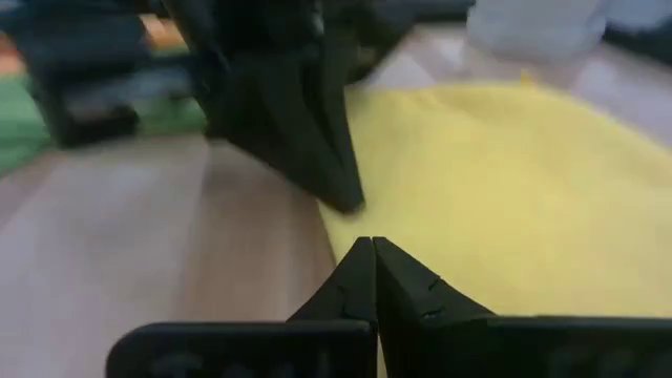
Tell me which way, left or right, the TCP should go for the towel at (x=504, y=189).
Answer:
Right.
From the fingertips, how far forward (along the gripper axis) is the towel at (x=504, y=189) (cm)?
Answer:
7.1 centimetres.
